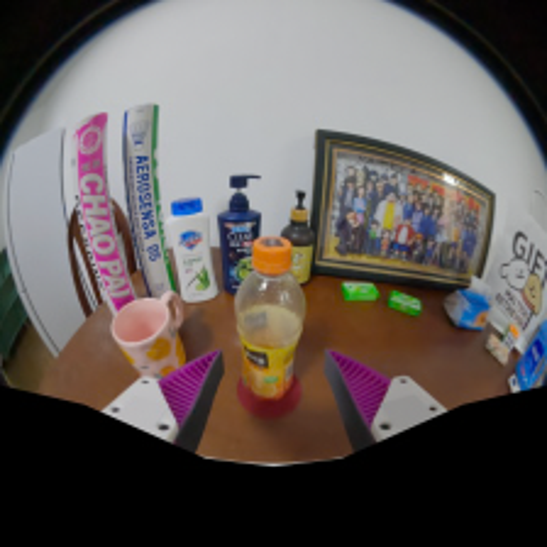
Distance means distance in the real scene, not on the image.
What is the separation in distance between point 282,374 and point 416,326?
33.6 cm

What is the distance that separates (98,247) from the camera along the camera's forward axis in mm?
245

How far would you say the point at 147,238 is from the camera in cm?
32.9

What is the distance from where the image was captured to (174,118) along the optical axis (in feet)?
1.49

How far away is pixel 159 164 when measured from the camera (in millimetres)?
538

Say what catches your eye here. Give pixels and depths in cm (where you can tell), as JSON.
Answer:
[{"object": "bottle", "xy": [269, 326], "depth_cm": 16.2}, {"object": "pink cup", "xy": [147, 333]}, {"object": "wooden table", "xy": [404, 367], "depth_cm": 28.8}]

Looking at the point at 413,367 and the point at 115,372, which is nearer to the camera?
the point at 115,372

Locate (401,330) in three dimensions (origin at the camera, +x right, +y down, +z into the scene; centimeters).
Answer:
(25.6, 11.8, 36.4)

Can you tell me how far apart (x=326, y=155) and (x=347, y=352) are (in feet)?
1.35

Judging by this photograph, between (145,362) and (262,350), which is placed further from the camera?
(145,362)

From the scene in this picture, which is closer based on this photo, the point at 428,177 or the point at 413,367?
the point at 413,367

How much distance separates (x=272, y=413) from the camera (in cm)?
23.7

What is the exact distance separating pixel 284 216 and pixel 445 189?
0.48 metres

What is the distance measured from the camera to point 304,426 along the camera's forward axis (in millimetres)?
221

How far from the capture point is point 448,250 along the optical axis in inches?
17.74

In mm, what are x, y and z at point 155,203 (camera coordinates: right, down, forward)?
(-207, -118, 314)

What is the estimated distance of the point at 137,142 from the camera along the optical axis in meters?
0.24

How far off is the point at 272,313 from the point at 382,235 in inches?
16.98
